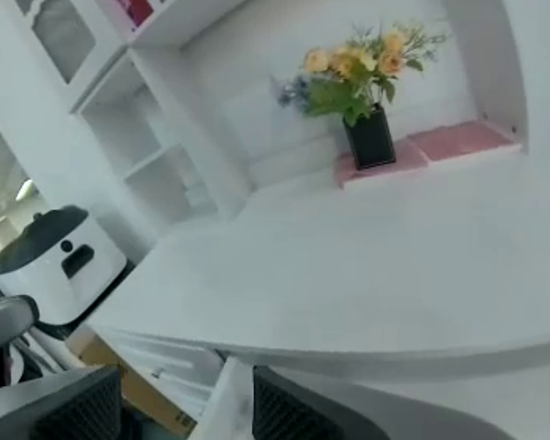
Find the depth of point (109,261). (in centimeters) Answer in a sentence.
The range from the camera to point (109,261) is 86.6cm.
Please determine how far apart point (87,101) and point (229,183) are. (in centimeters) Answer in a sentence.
The real-world distance between point (87,101) and point (229,183) is approximately 47.2cm.
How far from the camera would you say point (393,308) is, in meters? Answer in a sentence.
The depth of point (393,308) is 0.263m.
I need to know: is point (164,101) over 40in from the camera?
no
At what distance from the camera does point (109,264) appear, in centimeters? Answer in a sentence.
The estimated depth of point (109,264) from the camera is 86.2cm.
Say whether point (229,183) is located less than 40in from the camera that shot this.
yes
